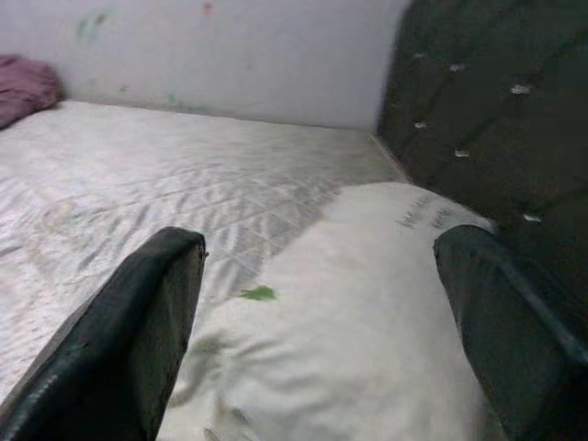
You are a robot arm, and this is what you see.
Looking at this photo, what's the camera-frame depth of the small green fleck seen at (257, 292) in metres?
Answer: About 0.471 meters.
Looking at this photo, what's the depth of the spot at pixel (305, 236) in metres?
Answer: About 0.592 meters.
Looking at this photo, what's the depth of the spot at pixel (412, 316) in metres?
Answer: About 0.430 meters.
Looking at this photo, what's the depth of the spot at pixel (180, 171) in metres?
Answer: About 1.016 meters.
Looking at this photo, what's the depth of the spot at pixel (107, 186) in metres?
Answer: About 0.900 meters.
